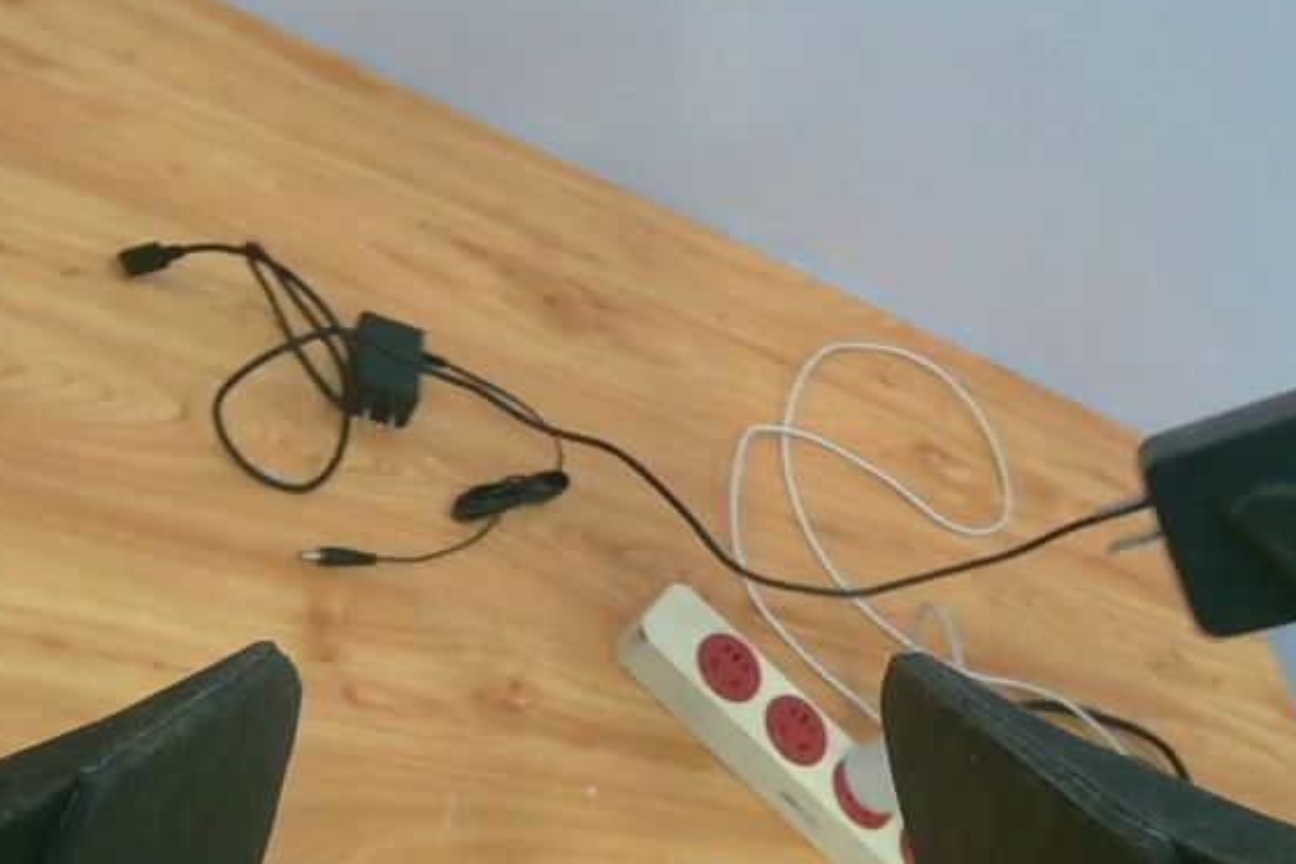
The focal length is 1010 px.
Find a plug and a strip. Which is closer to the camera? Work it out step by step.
Plug: at (1222, 551), depth ≈ 29.6 cm
Strip: at (751, 700), depth ≈ 48.8 cm
Depths: 29.6 < 48.8
Answer: plug
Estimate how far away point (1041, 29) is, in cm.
64.5
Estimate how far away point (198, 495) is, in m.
0.436
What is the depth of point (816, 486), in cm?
65.5
